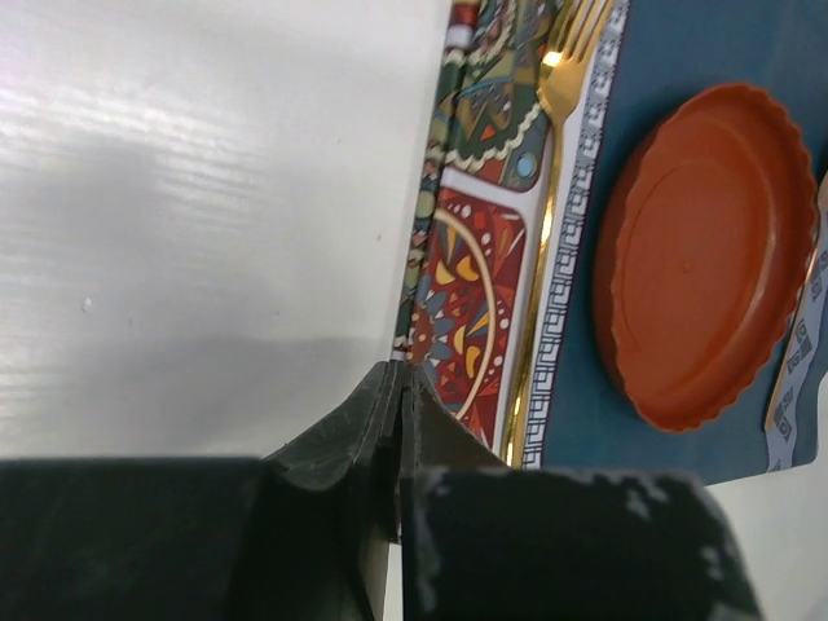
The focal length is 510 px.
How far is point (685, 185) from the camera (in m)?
0.253
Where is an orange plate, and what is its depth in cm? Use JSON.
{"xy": [705, 245], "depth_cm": 27.5}
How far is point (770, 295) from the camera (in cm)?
30.5
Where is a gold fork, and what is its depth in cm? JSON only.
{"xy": [578, 25], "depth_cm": 19.4}
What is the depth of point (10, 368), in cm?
13.0
